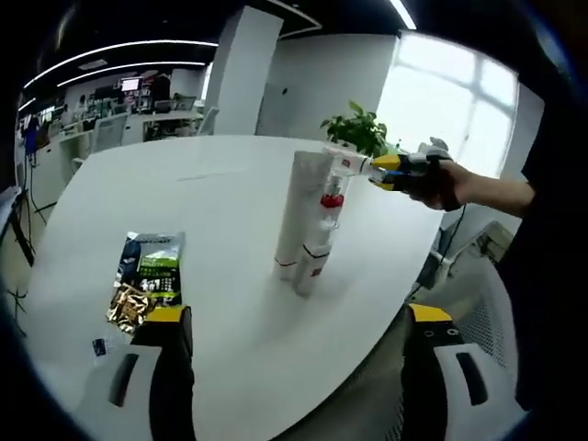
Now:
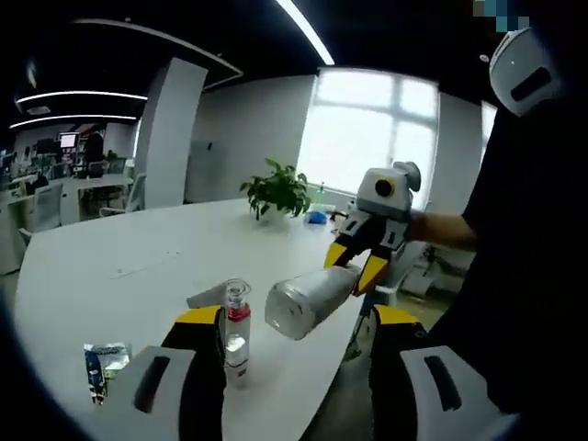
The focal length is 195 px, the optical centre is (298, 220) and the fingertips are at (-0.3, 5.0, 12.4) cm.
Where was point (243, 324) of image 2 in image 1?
[333, 213]
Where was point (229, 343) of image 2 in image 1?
[320, 222]
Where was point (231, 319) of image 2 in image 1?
[324, 203]
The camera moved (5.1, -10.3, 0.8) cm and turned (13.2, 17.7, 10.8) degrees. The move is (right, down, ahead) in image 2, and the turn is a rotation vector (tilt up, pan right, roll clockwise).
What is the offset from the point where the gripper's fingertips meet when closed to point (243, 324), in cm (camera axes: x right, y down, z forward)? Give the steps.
In image 1: (333, 213)
Lens distortion: too large to triangulate
Depth by eye ≈ 25.6 cm
Right of the camera ≈ -8.2 cm
Down from the camera ≈ 15.7 cm
From the fingertips = (right, down, depth) - fingertips = (-8.2, 15.7, 25.6) - (-0.3, 5.0, 12.4) = (-7.9, 10.7, 13.2) cm
Between the fingers? no
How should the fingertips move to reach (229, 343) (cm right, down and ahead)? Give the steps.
In image 1: (320, 222)
Lens distortion: too large to triangulate
Depth by eye ≈ 20.2 cm
Right of the camera ≈ -8.8 cm
Down from the camera ≈ 15.6 cm
From the fingertips = (right, down, depth) - fingertips = (-8.8, 15.6, 20.2) - (-0.3, 5.0, 12.4) = (-8.5, 10.6, 7.8) cm
Between the fingers? no
